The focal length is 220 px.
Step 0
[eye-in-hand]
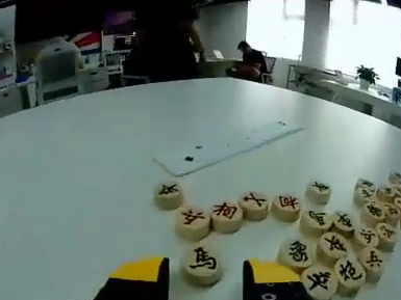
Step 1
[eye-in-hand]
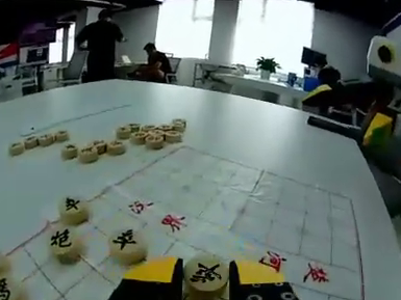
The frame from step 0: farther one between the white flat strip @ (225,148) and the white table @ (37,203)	white flat strip
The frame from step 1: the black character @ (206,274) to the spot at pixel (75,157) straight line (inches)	9.4
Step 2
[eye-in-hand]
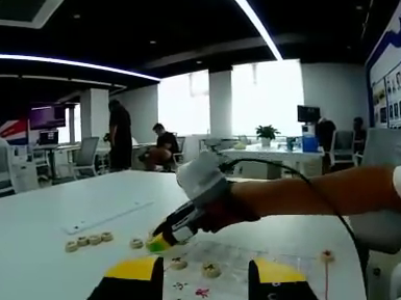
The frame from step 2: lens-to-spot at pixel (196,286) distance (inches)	10.7
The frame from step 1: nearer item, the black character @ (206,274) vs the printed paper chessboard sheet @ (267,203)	black character
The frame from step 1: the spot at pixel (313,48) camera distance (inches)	146.9
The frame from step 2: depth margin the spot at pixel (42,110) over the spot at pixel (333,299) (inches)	91.4
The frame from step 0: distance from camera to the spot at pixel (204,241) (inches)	6.0
